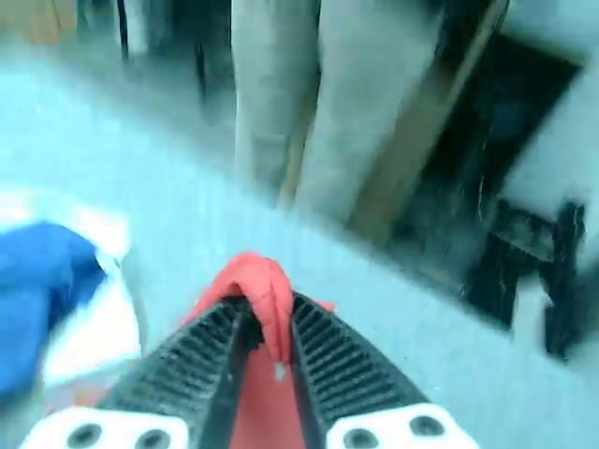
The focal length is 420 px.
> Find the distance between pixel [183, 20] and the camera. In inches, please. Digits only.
80.8
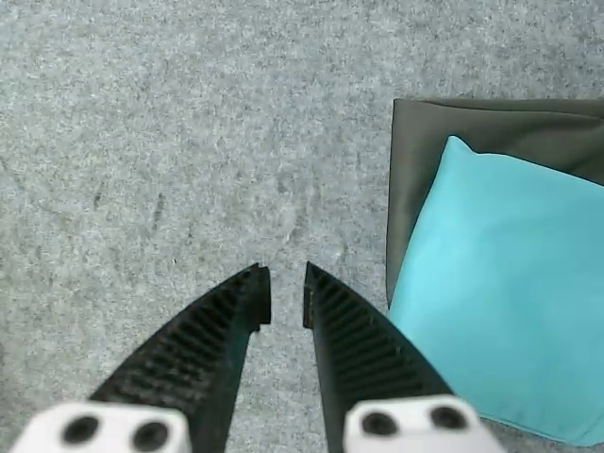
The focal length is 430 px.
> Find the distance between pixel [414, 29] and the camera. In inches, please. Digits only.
10.6
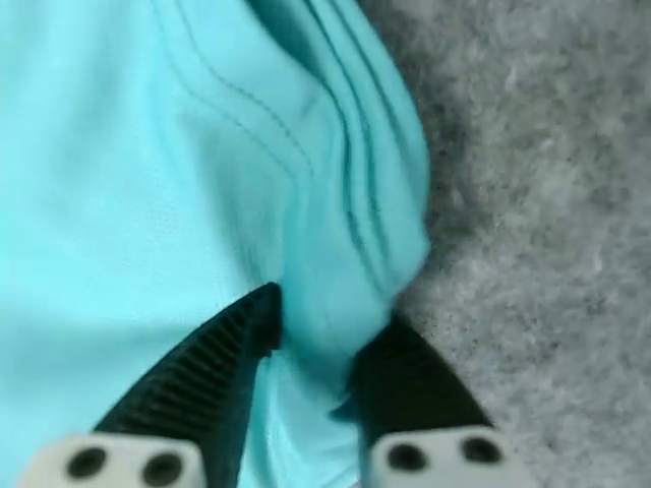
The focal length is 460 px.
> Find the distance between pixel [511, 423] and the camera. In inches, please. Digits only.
5.5
